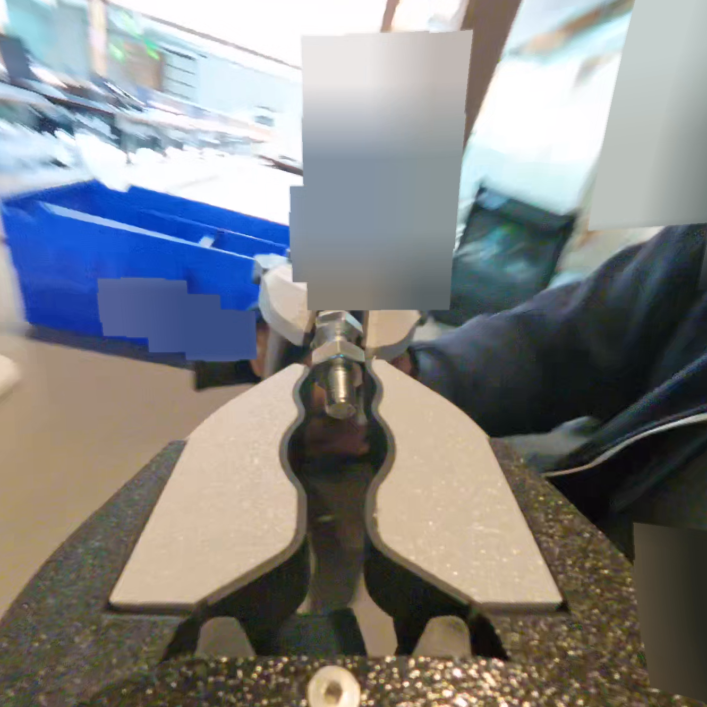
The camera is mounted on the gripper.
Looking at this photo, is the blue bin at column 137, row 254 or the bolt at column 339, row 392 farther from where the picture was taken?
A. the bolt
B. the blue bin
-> B.
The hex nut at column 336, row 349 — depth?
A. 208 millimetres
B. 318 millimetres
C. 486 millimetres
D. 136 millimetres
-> D.
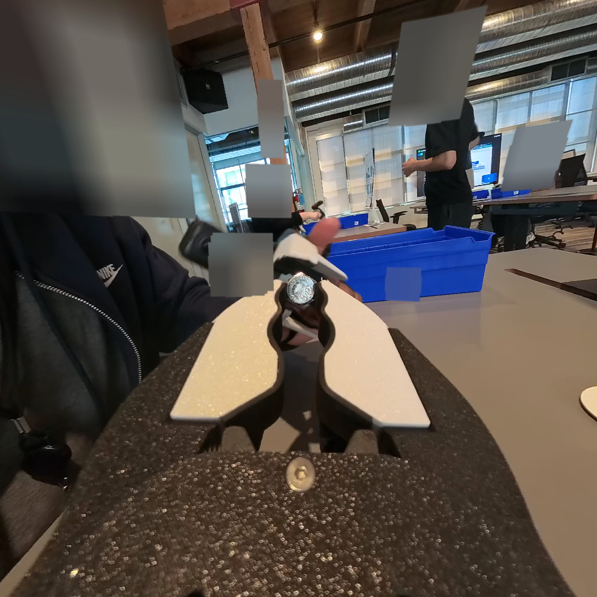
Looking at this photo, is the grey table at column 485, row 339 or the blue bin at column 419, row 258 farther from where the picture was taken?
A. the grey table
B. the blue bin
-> B.
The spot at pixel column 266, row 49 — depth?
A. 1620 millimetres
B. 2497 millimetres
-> B.
